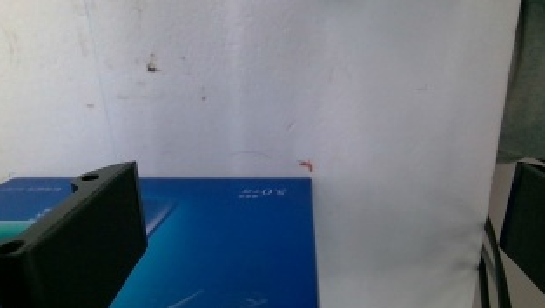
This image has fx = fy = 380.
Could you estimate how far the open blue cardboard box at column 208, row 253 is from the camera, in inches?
Approx. 8.0 in.

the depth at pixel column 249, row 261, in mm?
Approx. 193 mm.

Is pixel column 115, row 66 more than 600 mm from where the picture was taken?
No.

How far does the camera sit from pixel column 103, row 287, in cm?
Approx. 8.1 cm.

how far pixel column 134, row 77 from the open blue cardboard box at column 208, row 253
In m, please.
Approx. 0.152 m.

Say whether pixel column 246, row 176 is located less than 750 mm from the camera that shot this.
Yes.

